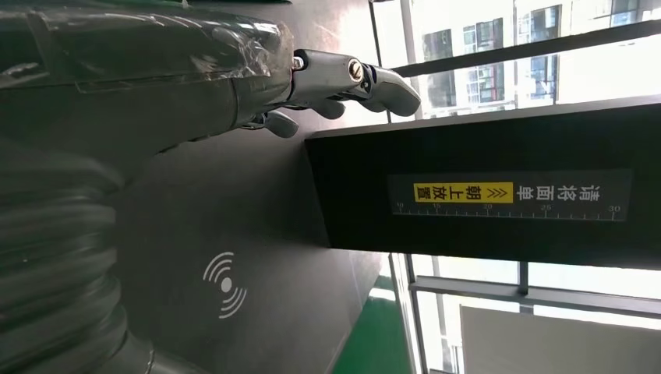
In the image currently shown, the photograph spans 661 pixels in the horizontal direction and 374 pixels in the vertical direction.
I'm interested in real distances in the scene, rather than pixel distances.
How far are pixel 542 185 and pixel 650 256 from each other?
0.102m

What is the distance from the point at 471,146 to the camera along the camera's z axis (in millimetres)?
304

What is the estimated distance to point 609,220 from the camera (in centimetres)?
27.8

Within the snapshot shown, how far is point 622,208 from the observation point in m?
0.271

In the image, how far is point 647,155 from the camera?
251 mm

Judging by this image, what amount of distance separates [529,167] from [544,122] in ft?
0.132

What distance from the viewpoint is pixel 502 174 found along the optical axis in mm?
301

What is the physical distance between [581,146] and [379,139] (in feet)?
0.558

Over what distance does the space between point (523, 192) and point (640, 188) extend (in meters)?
0.081

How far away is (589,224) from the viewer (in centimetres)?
28.6

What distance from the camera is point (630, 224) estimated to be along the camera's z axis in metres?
0.273

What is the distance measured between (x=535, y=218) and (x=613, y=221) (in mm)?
57

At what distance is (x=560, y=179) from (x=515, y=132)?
0.181ft

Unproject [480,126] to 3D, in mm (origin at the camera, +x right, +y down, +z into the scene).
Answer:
(132, -56, 294)

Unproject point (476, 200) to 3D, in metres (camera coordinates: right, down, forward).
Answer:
(0.140, 0.010, 0.320)

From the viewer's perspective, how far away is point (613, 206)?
10.75 inches

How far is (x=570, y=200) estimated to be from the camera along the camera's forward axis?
285mm

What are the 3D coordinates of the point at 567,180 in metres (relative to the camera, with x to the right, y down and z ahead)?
(0.200, -0.008, 0.280)
